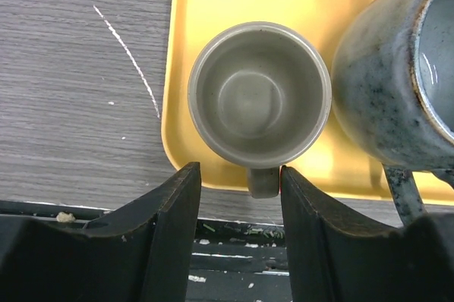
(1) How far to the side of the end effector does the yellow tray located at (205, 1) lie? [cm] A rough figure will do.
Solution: 2 cm to the left.
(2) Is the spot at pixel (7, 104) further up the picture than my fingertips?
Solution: Yes.
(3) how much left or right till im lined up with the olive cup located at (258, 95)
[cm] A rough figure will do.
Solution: 1 cm to the right.
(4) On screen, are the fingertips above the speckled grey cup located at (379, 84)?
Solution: No.
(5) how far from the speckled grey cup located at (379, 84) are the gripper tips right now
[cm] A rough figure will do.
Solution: Approx. 8 cm.
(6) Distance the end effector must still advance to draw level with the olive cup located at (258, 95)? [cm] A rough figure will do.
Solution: Approx. 5 cm.
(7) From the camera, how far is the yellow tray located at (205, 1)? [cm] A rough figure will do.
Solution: Approx. 18 cm.
